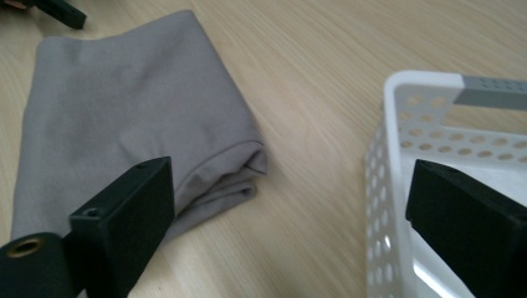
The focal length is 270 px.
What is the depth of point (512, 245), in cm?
5.7
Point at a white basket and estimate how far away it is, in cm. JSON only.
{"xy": [409, 272], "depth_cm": 10.8}
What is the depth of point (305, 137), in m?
0.229
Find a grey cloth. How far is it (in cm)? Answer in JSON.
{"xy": [136, 101], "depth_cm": 22.1}
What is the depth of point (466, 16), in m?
0.304
